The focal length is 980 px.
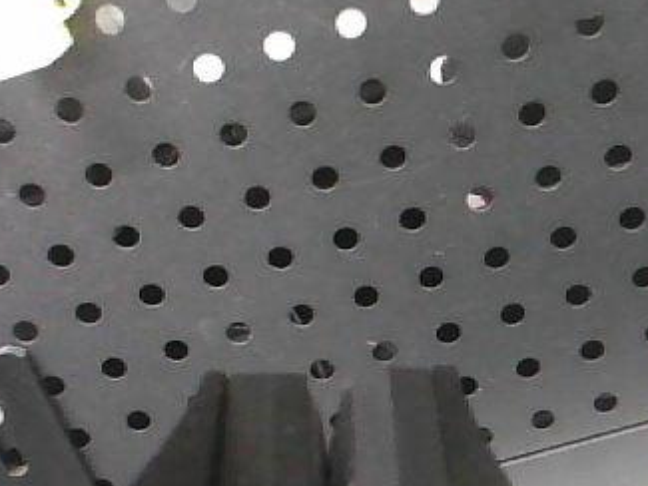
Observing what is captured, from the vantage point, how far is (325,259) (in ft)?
0.732

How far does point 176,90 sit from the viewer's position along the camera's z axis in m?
0.205

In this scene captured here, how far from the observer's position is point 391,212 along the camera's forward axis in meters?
0.218

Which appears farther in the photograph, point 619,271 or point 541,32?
point 619,271

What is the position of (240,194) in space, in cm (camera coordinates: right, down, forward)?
(-1.8, -1.1, 21.6)

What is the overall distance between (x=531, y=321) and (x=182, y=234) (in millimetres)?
83

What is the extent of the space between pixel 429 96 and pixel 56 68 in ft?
0.257

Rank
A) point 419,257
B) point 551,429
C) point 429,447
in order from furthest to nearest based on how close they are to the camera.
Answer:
1. point 551,429
2. point 419,257
3. point 429,447

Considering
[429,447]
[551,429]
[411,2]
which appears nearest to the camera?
[429,447]

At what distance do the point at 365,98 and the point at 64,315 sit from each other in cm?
8.6

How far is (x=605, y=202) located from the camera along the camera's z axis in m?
0.218

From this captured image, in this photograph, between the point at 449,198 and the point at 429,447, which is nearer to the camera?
the point at 429,447

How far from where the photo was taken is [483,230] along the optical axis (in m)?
0.221

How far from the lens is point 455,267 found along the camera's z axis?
22.5cm

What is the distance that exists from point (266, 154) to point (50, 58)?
0.049 metres

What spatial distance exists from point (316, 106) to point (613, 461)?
4.71 inches

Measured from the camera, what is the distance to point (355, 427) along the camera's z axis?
97 mm

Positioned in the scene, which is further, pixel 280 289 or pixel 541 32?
pixel 280 289

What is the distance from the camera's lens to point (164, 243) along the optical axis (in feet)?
0.724

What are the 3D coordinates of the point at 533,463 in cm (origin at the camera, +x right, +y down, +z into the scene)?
(5.2, 5.5, 25.0)

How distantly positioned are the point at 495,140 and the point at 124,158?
8.0cm

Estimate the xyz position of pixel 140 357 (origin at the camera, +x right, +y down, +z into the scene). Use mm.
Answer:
(-43, 27, 234)

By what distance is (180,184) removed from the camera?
21.4cm
